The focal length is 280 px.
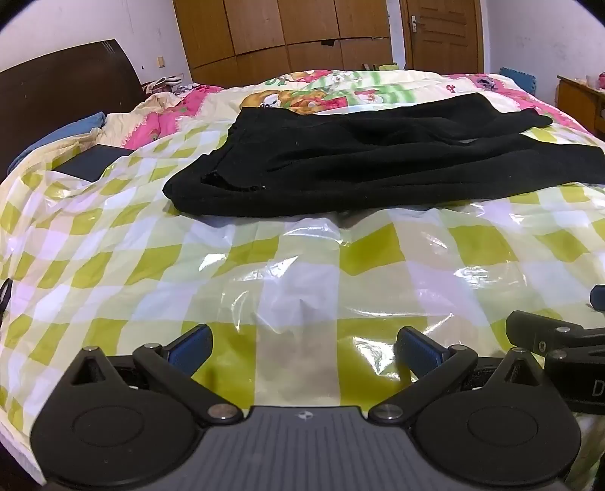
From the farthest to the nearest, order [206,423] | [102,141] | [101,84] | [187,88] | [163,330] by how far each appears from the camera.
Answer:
[187,88], [101,84], [102,141], [163,330], [206,423]

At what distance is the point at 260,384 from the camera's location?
0.509 feet

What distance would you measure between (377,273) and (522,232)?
0.585 feet

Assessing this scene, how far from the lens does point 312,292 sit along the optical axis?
7.75 inches

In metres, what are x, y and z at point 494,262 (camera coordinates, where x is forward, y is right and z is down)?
(0.194, 0.156, 0.000)

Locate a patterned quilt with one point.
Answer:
[321,90]

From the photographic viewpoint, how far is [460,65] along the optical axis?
2047mm

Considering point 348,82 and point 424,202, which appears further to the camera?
point 348,82

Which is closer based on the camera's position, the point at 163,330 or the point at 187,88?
the point at 163,330

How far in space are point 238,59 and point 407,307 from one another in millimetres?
2411

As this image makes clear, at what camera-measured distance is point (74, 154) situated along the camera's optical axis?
0.56m

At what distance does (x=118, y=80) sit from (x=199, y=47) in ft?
3.78

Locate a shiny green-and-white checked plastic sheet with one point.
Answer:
(264, 272)

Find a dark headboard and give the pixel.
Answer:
[56,90]

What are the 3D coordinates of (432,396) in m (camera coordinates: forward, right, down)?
(0.065, 0.035, 0.036)

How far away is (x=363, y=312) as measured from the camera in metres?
0.18

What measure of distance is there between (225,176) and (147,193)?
0.17 m

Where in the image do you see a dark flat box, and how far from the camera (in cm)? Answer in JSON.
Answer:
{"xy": [88, 166], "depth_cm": 55.5}

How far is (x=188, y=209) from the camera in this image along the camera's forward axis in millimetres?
316

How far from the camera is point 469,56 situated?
1.96m

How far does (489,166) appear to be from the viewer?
0.918ft
